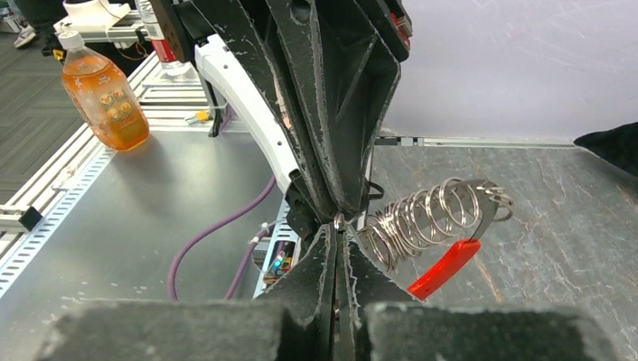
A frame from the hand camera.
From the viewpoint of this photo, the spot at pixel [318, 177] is 16.2 centimetres away.
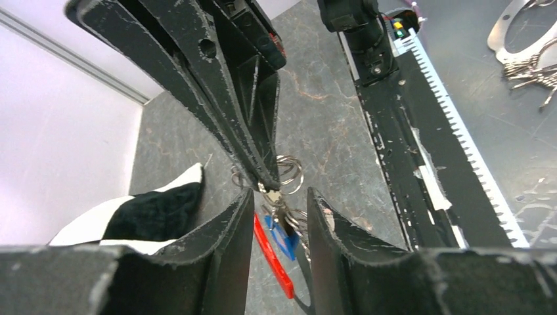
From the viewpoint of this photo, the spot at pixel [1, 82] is 68.4 centimetres away.
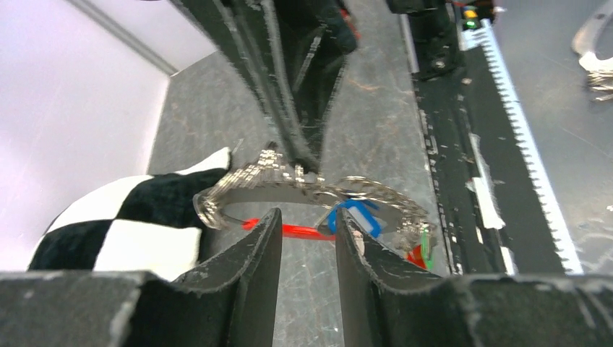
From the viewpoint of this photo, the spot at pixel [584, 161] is 36.3 centimetres away.
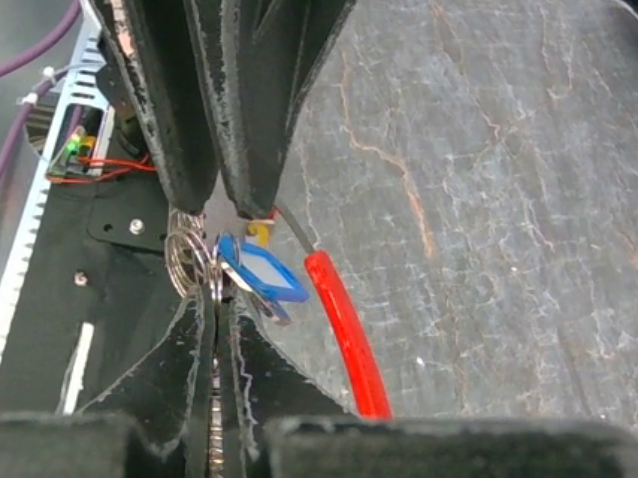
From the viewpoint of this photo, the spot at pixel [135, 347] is 41.8 centimetres away.
